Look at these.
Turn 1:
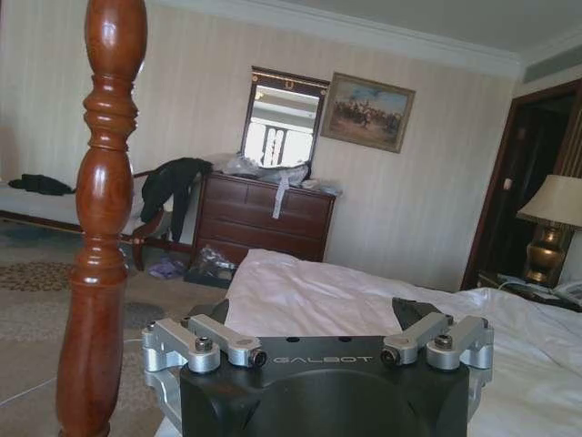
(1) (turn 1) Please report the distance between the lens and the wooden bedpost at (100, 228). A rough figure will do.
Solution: The wooden bedpost at (100, 228) is at a depth of 0.5 metres.
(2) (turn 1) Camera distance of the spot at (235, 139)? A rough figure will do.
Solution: Judging by eye, the spot at (235, 139) is 3.5 metres from the camera.
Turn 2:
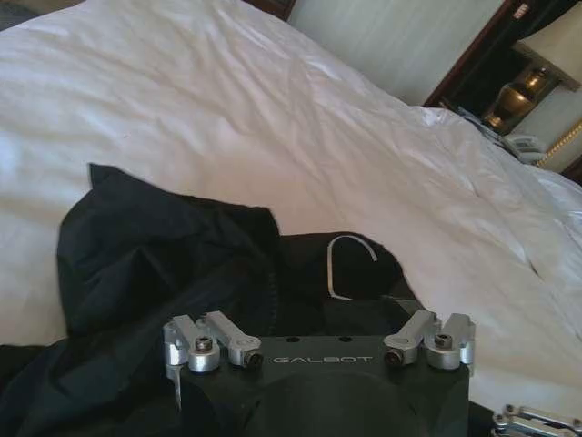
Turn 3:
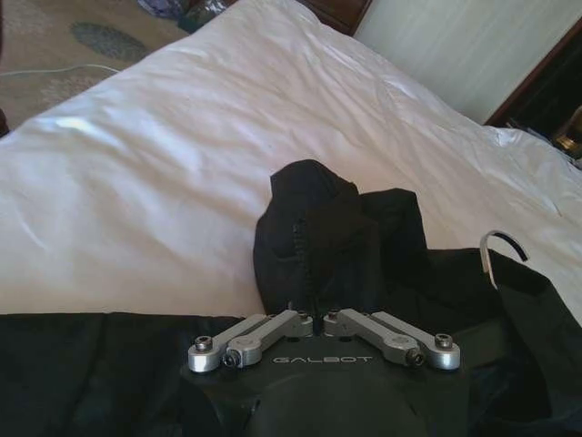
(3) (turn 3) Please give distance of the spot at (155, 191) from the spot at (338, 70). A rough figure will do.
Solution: The vector from the spot at (155, 191) to the spot at (338, 70) has a length of 0.8 metres.
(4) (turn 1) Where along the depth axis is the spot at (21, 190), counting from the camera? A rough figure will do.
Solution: The spot at (21, 190) has a depth from the camera of 3.1 metres.
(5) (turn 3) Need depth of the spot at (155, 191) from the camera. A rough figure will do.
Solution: From where the picture was taken, the spot at (155, 191) is about 0.3 metres away.
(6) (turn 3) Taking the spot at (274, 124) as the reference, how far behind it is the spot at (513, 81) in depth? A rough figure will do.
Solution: Subtracting the depth of the spot at (274, 124) from that of the spot at (513, 81) gives 2.7 metres.
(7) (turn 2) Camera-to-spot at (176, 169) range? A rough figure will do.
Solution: The spot at (176, 169) sits 0.4 metres from the camera.
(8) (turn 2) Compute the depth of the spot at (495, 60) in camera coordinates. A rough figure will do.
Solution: The spot at (495, 60) is at a depth of 3.1 metres.
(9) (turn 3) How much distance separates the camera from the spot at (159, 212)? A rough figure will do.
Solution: The spot at (159, 212) appears at a camera distance of 0.3 metres.
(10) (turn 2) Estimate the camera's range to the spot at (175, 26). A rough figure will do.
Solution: From the lens, the spot at (175, 26) is about 0.8 metres away.
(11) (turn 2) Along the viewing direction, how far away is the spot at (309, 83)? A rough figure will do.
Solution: The camera sees the spot at (309, 83) at a depth of 1.0 metres.
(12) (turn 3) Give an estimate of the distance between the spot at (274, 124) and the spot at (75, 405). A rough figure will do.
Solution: The segment joining the spot at (274, 124) and the spot at (75, 405) has a length of 0.4 metres.
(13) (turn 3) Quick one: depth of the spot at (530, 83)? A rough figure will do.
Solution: Relative to the camera, the spot at (530, 83) sits at a depth of 3.1 metres.
